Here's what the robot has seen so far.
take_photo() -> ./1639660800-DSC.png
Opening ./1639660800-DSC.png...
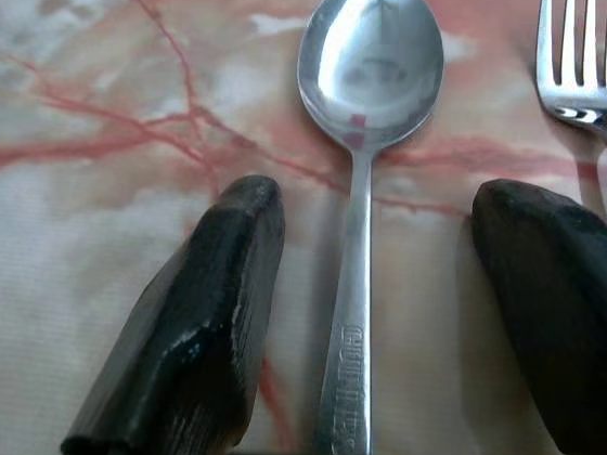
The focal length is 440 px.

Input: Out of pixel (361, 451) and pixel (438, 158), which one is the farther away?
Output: Pixel (438, 158)
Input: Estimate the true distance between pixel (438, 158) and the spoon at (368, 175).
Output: 0.8 in
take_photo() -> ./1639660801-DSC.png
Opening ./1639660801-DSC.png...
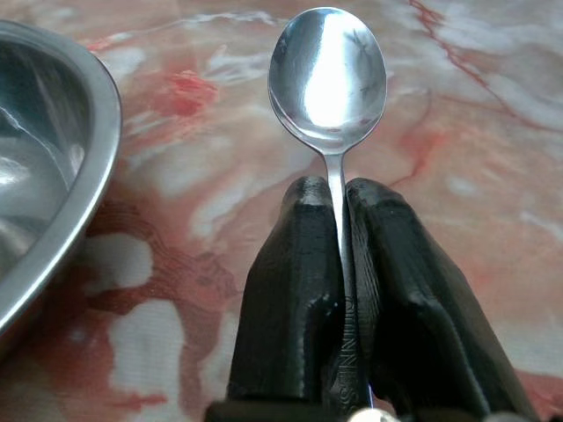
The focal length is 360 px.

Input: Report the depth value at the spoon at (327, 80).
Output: 4.8 in
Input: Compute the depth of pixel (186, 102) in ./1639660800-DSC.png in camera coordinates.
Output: 4.7 in
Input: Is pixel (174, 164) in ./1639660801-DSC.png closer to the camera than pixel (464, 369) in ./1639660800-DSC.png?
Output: Nope
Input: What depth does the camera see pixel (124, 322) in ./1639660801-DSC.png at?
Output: 4.1 in
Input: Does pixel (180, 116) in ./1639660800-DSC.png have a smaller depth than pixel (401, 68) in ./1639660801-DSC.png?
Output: Yep
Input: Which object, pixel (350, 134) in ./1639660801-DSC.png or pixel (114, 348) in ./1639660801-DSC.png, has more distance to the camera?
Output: Pixel (350, 134) in ./1639660801-DSC.png
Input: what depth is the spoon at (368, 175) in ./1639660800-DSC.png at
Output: 4.1 in
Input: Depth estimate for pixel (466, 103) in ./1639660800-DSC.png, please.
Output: 4.5 in
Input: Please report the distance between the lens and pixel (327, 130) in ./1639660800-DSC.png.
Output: 4.4 in
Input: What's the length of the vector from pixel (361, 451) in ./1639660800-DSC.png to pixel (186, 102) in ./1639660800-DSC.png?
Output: 3.7 in
